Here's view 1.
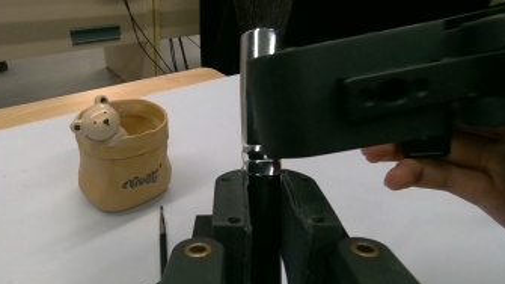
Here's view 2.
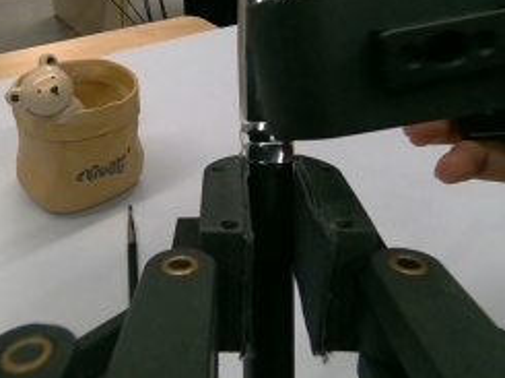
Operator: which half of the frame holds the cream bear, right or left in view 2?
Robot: Left
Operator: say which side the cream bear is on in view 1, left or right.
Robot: Left
